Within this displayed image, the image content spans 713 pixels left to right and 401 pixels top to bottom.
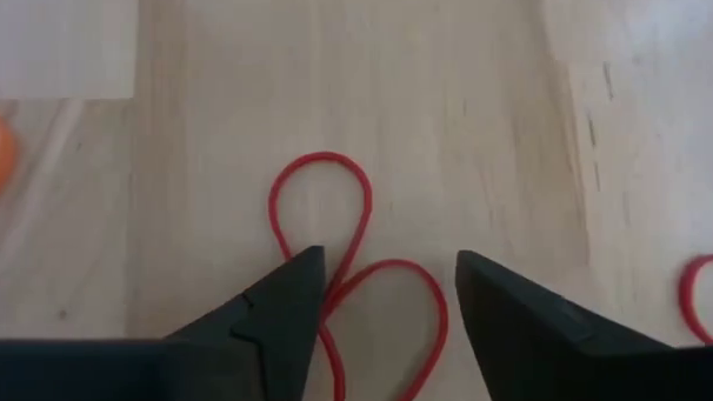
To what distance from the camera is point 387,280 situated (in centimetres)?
10.8

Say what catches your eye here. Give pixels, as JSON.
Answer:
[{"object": "red rubber band", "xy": [339, 239]}]

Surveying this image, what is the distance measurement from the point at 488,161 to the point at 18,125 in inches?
5.26

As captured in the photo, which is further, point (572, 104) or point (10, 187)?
point (572, 104)

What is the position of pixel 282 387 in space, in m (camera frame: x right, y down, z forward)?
(-0.014, 0.035, 0.072)

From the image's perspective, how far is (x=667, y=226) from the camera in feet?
0.397

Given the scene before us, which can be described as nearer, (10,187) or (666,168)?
(10,187)

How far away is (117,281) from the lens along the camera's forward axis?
0.325 feet

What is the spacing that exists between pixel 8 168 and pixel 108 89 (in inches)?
1.27

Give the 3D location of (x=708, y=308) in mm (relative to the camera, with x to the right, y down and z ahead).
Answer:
(111, 34, 118)

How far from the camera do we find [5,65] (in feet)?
0.343

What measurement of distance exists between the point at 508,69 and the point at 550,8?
0.098 feet

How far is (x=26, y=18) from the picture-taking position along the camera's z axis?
4.23 inches

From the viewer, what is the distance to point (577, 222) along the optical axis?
0.118m

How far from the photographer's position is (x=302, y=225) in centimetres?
10.7

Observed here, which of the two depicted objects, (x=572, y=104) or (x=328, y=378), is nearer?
(x=328, y=378)

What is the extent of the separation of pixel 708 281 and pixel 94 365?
162mm

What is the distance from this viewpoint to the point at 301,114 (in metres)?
0.113
